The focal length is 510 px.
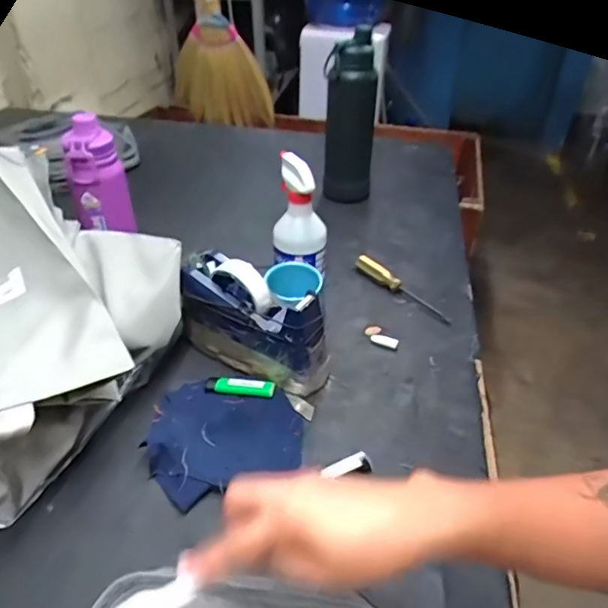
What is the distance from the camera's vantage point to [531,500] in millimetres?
332

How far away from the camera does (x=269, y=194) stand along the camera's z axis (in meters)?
0.897

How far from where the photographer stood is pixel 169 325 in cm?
58.1

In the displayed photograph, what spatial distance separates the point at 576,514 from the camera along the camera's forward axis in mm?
330

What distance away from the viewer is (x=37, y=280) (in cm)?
53.9

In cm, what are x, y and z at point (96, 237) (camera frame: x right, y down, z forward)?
(-26.8, -8.6, 65.8)

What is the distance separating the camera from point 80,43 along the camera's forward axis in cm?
165.1

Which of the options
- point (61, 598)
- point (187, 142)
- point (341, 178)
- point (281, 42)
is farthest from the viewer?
point (281, 42)

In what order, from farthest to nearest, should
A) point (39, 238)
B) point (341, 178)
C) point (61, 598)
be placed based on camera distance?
point (341, 178), point (39, 238), point (61, 598)

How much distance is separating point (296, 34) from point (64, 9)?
3.437 ft

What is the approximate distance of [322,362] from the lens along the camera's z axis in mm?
609

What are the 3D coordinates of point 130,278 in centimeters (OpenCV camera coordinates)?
(-20.2, -3.0, 59.3)

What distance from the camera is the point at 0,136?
107.6 cm

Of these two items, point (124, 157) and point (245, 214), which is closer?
point (245, 214)

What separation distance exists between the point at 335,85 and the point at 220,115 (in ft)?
3.875

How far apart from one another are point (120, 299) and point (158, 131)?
0.972 metres

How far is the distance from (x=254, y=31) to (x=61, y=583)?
221.3 centimetres

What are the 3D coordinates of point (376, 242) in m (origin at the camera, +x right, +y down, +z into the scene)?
(0.128, -0.110, 0.905)

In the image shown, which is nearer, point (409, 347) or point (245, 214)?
point (409, 347)

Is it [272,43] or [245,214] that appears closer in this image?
[245,214]

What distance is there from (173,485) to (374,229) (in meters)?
0.587

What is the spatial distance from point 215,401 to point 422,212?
58.4cm

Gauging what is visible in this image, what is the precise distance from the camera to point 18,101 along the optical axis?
141.5cm
